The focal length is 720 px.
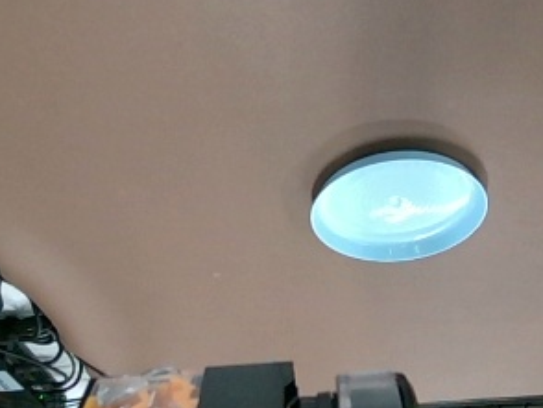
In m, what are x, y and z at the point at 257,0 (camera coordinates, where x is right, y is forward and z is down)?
(-0.010, 0.552, -0.157)

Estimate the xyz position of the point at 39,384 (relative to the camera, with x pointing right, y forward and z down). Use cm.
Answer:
(-35.5, 111.0, 27.8)

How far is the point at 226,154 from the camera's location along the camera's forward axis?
2.307 feet

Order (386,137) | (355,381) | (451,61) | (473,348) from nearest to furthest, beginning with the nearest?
1. (355,381)
2. (451,61)
3. (386,137)
4. (473,348)

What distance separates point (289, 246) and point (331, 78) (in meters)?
0.27

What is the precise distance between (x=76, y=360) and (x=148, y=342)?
0.440 feet

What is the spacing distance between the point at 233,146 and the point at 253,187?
0.07 metres

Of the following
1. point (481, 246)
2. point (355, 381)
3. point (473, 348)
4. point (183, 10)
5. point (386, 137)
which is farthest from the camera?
point (473, 348)

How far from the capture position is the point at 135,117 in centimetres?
66.2

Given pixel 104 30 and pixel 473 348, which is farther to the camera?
pixel 473 348

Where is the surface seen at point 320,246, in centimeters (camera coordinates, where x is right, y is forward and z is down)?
(5.8, 83.8, 5.0)

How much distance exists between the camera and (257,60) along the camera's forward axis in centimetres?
60.2

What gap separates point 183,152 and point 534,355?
2.271 feet

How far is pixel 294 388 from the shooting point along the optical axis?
0.469 ft

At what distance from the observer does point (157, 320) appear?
38.98 inches

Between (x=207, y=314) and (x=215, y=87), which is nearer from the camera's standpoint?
(x=215, y=87)

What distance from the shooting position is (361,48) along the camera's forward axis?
23.27 inches

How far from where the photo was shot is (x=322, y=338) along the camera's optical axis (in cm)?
104.0

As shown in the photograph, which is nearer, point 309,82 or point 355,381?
point 355,381

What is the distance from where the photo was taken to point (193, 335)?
40.48 inches

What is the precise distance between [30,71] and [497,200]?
484 millimetres

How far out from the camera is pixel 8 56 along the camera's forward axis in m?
0.60

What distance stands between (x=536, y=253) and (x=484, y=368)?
0.35 m
